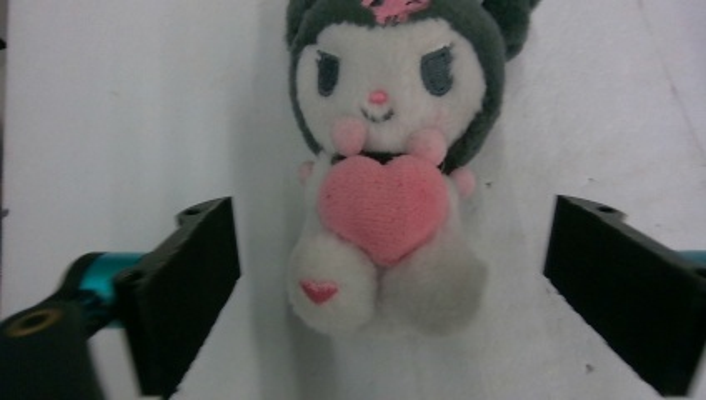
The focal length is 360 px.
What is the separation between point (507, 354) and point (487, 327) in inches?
0.42

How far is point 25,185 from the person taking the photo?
139 millimetres

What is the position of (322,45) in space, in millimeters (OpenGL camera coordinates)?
(-8, 41, -97)

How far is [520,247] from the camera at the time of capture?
0.13 m

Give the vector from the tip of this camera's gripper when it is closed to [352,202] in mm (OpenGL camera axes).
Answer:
(-9, 6, 31)

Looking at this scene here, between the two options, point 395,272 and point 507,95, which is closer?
point 395,272

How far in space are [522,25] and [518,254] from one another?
0.08m

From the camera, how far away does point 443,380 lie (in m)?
0.12

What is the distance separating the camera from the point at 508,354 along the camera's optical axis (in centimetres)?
12.2

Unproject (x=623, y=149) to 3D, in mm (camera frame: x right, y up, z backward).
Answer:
(102, 19, -136)

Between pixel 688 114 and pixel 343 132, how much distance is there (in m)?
0.14

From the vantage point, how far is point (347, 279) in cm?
8.3

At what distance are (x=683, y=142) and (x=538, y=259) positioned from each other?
2.88 inches

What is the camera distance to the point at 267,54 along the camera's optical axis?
148 millimetres

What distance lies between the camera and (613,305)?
75mm

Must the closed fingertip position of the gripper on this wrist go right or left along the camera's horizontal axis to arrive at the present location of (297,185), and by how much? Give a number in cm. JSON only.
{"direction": "left", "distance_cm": 3.0}

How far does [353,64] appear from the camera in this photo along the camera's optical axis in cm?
9.2

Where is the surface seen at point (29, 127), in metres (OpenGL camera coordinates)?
(-0.130, 0.029, -0.145)

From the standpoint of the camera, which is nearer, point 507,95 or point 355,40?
point 355,40

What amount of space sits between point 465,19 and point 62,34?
16.6 cm

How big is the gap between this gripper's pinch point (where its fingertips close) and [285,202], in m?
0.04

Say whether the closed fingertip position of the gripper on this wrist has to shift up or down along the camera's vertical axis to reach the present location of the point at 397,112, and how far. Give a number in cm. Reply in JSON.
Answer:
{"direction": "up", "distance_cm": 2.8}

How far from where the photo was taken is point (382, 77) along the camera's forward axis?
9.0 centimetres

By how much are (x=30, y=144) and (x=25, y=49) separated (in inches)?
1.72
